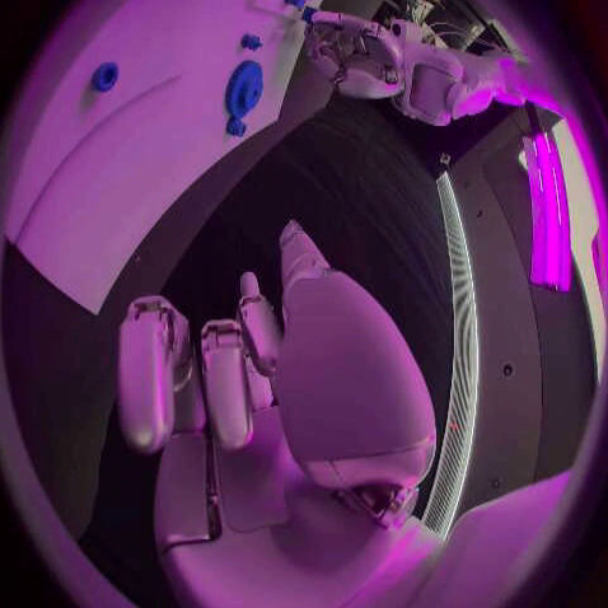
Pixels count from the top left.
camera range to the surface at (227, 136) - 17 cm
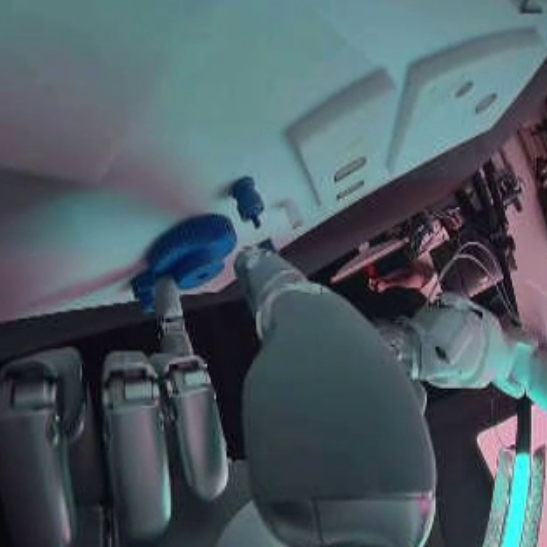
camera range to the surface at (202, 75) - 6 cm
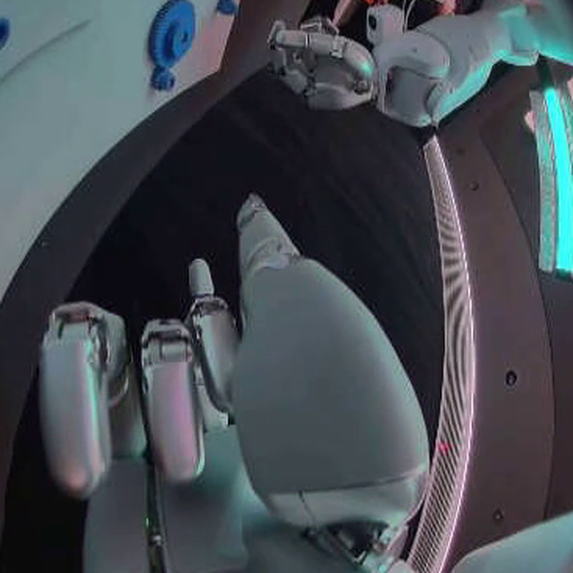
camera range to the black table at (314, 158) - 97 cm
